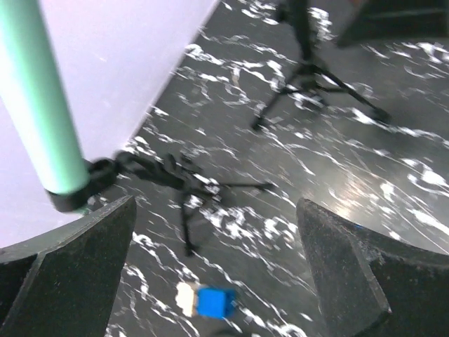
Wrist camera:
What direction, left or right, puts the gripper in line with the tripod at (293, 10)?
Right, that's it.
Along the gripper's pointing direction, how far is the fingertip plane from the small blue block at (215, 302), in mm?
14 mm forward.
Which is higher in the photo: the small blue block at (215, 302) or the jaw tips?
In the photo, the jaw tips appear higher than the small blue block at (215, 302).
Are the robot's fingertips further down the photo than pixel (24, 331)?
No.
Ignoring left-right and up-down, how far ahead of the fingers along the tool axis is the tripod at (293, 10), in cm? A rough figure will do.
20 cm from the fingertips.
